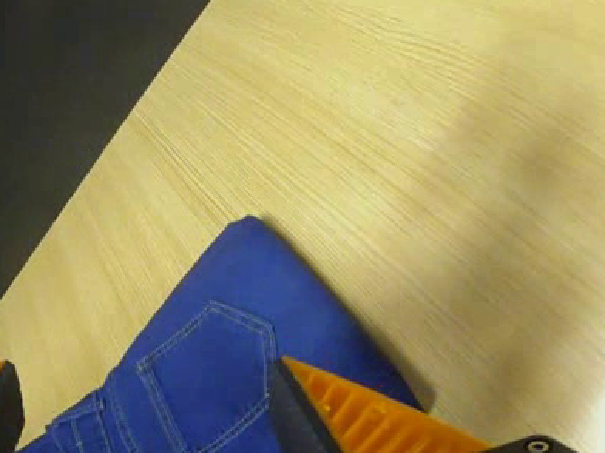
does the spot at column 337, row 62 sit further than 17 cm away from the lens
yep
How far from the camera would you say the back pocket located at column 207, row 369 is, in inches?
approx. 13 in
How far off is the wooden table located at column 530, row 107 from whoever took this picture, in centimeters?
approx. 30 cm
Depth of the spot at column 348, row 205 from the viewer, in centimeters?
approx. 36 cm
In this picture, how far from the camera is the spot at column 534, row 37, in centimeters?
approx. 30 cm
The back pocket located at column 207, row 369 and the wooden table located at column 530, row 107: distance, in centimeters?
approx. 29 cm
